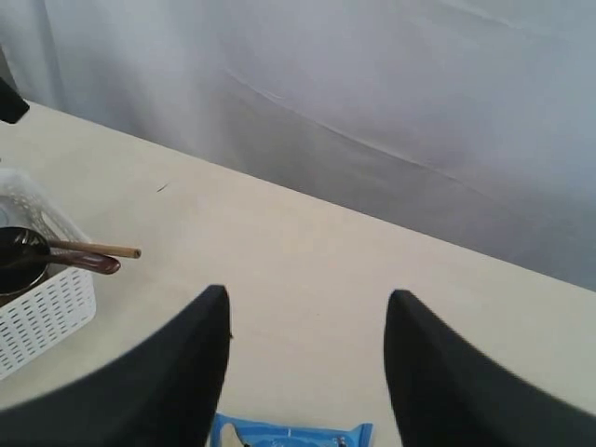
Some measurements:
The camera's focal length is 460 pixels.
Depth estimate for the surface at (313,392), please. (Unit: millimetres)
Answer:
409 millimeters
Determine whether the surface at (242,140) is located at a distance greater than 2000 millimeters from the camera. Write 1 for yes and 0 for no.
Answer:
0
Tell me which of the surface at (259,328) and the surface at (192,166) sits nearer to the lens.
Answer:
the surface at (259,328)
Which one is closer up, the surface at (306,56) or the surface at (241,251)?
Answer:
the surface at (241,251)
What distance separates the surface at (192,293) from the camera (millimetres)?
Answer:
469 millimeters
